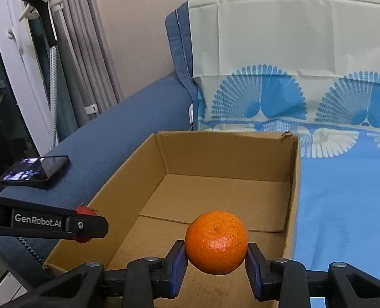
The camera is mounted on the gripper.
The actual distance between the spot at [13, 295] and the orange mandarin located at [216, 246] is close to 127.3 centimeters.
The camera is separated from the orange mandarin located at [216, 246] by 12.5 centimeters.
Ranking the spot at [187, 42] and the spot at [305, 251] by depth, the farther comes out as the spot at [187, 42].
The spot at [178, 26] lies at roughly 74.9 centimeters from the camera.
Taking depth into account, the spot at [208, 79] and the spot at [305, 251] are 54.7 centimeters apart.
